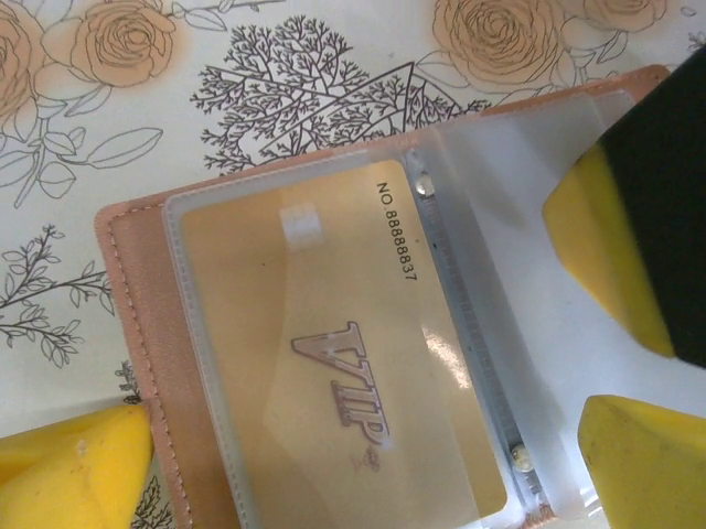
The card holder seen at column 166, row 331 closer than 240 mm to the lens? yep
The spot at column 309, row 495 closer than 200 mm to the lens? yep
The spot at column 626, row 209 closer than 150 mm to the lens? yep
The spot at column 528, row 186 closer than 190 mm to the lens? yep
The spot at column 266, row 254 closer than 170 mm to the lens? yep
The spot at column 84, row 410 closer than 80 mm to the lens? nope
